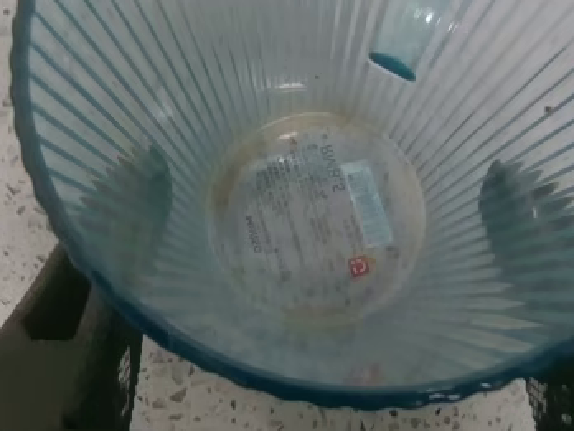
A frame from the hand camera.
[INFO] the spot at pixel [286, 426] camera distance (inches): 6.7
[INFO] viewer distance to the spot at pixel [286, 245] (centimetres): 16.4
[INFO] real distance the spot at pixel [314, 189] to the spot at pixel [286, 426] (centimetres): 7.6
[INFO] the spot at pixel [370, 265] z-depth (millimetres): 165
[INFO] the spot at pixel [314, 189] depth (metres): 0.167
